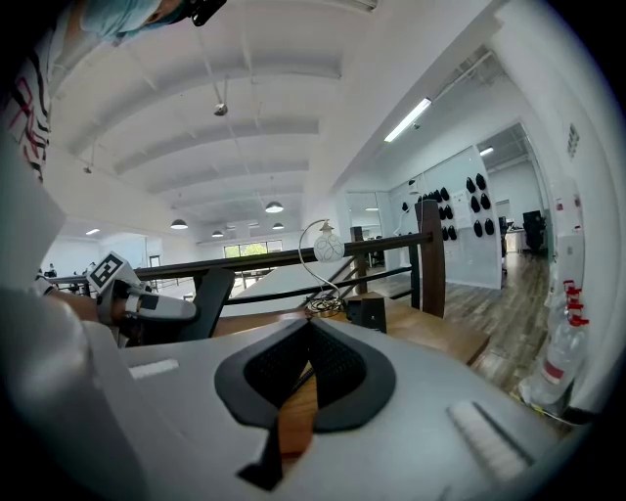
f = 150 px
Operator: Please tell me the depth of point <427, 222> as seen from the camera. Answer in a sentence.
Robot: I'd estimate 1.03 meters.
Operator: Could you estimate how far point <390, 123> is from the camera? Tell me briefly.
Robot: 1.18 meters or so.
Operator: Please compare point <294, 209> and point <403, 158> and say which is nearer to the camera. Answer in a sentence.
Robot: The closer one is point <403, 158>.
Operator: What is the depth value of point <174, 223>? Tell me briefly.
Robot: 3.51 meters or so.
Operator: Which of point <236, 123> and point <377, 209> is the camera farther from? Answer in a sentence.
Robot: It's point <377, 209>.
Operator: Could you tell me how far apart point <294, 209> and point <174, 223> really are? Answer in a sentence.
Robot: The distance is about 4.35 meters.
